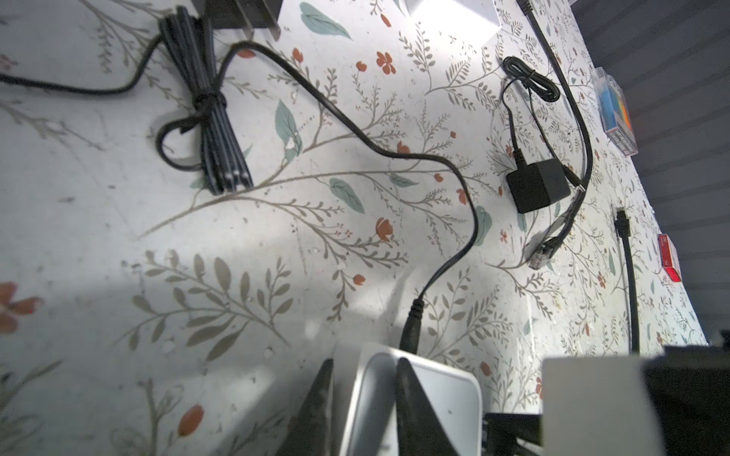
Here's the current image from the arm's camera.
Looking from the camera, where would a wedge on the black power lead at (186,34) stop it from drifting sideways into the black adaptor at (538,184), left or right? right
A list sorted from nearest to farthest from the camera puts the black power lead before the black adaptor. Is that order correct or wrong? correct
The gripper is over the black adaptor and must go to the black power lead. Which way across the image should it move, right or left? left
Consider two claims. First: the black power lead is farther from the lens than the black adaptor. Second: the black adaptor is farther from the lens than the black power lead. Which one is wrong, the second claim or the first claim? the first claim
